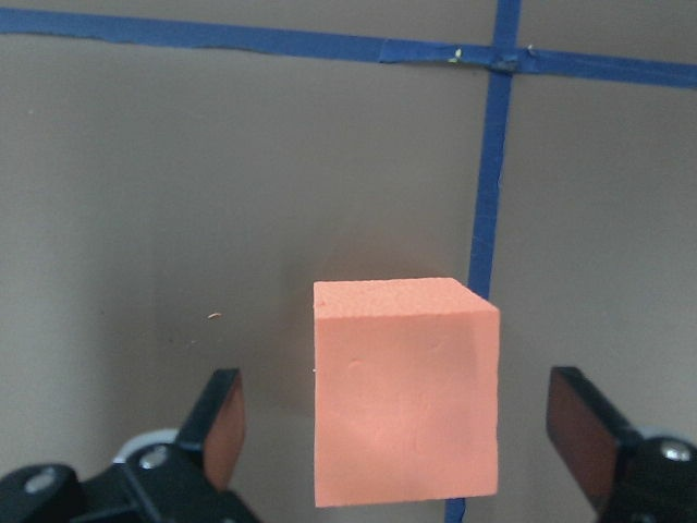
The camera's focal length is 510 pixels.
Checking: how far is point 403,427 from my camera right now?
(a) 0.160 meters
(b) 0.073 meters
(c) 0.033 meters

(a) 0.160 meters

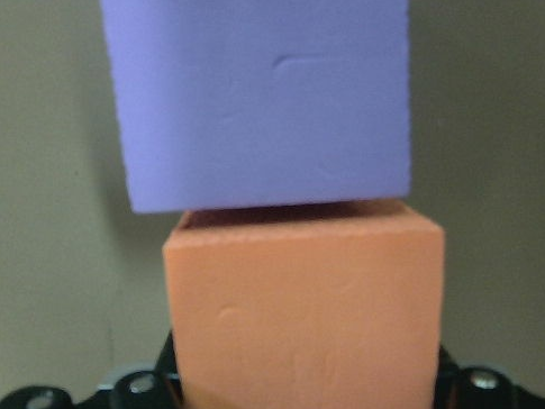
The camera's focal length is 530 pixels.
Checking: how far is the purple foam cube at 256,70 from my camera right now?
(a) 0.054 meters
(b) 0.105 meters
(c) 0.204 meters

(b) 0.105 meters

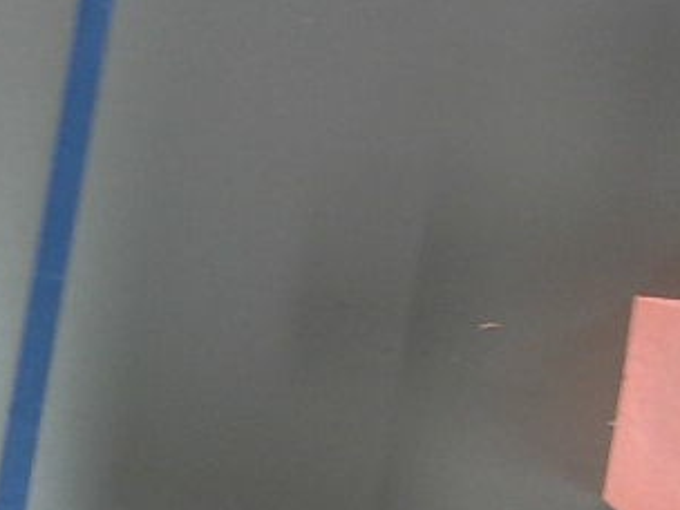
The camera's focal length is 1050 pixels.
Checking: how far is point 244,267 from my camera right now?
(a) 0.304 meters
(b) 0.458 meters

(a) 0.304 meters

